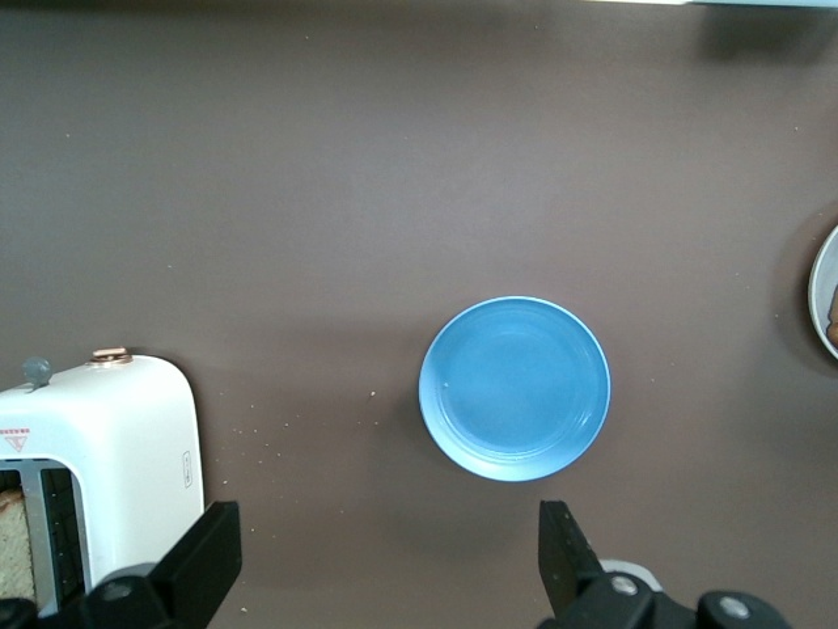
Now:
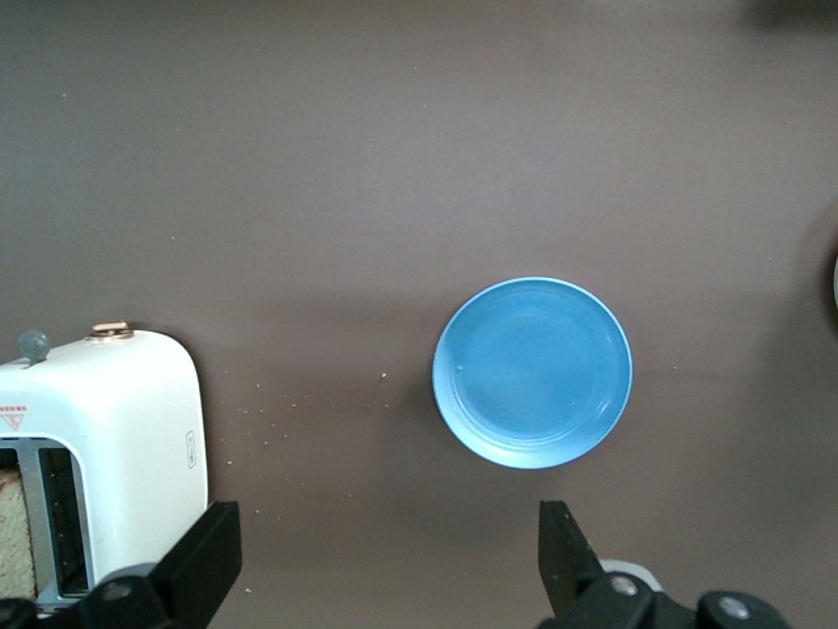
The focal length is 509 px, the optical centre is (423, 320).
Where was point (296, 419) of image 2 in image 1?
[289, 438]
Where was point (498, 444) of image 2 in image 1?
[484, 458]
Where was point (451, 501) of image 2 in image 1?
[440, 515]
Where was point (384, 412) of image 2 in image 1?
[374, 429]
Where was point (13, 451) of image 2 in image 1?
[16, 472]
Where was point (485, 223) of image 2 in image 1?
[466, 246]
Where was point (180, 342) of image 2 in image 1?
[177, 366]
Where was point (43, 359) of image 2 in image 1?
[46, 384]
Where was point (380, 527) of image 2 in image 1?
[372, 542]
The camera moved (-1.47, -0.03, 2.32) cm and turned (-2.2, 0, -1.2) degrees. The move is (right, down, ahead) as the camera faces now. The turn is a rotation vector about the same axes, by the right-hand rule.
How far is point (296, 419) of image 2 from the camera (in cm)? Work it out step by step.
Same point in image 1: (289, 438)
Lens distortion: small
Without the rotation = (289, 438) rotated by (2.2, 0, 1.2) degrees = (288, 415)
Disparity in x = 288 - 296 = -8 px, too small to triangulate
Depth by eye ≈ 54.6 cm
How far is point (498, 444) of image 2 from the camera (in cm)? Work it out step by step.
Same point in image 1: (484, 458)
Lens distortion: small
Without the rotation = (484, 458) rotated by (2.2, 0, 1.2) degrees = (481, 438)
Disparity in x = 481 - 498 = -17 px
Pixels from centre = 481 - 423 = 58 px
Depth = (focal length · move right - pixels from centre · move ahead) / disparity = (509 · (-1.47) - 58 · 2.32) / (-17) = (-748.23 - 134.56) / (-17) = -882.79 / (-17) = 51.9 cm
